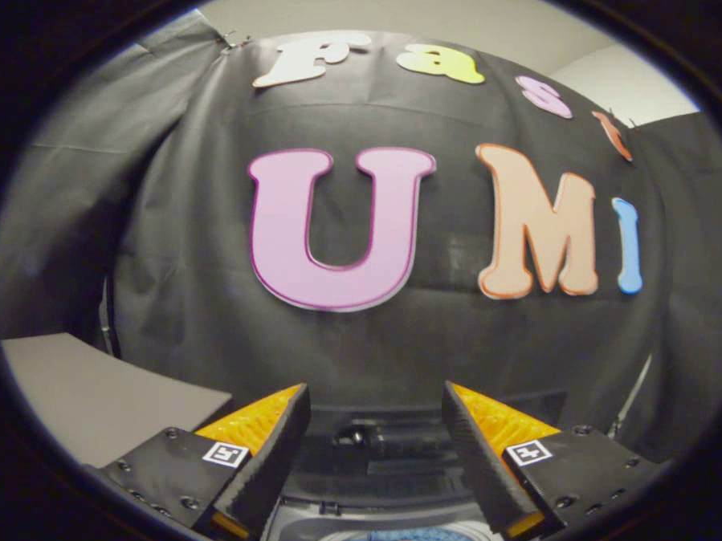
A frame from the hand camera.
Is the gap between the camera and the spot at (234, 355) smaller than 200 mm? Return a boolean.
false
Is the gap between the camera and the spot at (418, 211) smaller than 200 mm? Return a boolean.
false
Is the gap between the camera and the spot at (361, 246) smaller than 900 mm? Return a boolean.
true
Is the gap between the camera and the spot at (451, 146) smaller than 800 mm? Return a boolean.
true
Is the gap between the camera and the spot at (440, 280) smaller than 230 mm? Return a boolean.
false
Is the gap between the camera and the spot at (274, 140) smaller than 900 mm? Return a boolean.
true
